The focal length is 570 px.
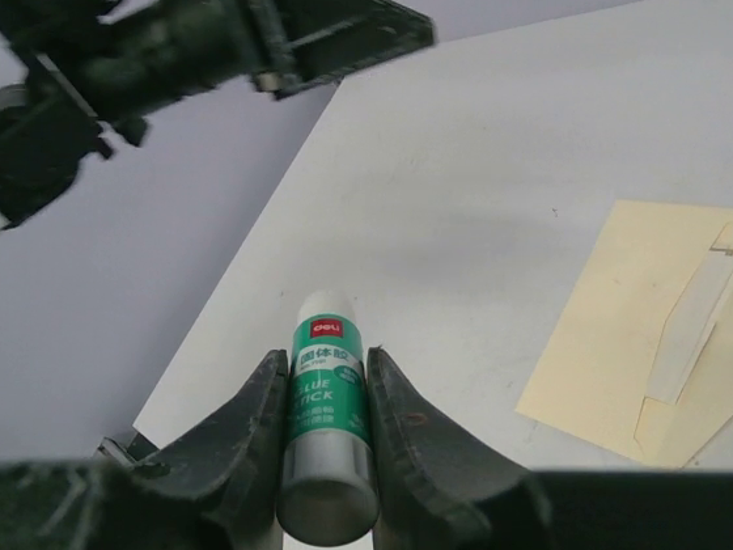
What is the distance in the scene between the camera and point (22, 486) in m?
0.03

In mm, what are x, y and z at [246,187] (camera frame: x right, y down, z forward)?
(-202, -145, 928)

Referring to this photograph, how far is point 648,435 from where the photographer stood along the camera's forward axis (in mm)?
407

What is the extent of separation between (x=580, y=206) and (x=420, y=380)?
0.23 meters

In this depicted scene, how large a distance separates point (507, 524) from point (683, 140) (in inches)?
22.67

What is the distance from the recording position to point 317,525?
103mm

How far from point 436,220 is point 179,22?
40.4 centimetres

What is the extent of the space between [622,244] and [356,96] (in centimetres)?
54.0

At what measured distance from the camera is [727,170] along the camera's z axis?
0.49m

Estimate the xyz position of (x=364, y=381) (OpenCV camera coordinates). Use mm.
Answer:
(-1, 26, 136)

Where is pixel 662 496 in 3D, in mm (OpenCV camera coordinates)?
(16, 12, 31)

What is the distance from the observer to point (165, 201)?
834 mm

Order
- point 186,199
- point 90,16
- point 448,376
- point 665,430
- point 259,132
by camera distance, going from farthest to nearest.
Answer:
point 259,132, point 186,199, point 448,376, point 665,430, point 90,16

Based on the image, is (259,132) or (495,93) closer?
(495,93)

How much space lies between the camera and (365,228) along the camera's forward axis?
28.43 inches

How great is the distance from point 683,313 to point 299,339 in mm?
393

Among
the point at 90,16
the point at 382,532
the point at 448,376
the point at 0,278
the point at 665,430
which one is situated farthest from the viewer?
the point at 0,278

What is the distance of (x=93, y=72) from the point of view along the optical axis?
315mm

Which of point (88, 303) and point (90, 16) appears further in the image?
point (88, 303)

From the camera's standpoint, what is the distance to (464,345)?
54.0cm

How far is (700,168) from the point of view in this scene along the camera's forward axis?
0.50 metres

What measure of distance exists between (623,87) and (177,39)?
0.48 metres

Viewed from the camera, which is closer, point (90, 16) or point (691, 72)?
point (90, 16)
